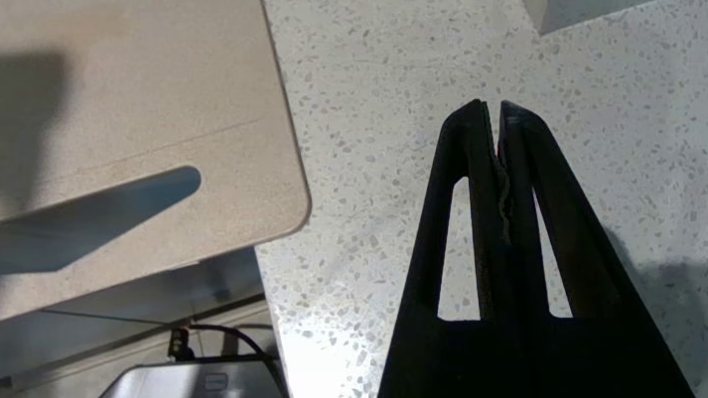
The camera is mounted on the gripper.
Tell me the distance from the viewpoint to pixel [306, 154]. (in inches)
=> 13.2 in
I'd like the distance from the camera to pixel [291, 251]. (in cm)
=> 32.4 cm
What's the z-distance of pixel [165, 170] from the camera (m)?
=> 0.340 m
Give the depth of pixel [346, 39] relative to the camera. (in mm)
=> 350 mm
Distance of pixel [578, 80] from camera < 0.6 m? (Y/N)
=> Y
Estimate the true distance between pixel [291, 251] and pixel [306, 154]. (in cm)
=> 5.0 cm
